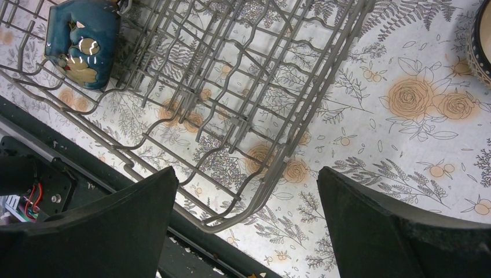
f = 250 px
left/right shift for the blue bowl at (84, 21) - Left: 18.8 centimeters
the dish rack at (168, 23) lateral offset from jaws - Left: 11.6 centimeters
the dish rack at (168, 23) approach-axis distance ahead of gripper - 28.4 centimeters
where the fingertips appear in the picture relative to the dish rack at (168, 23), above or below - Below
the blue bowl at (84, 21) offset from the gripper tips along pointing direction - 20.6 centimeters
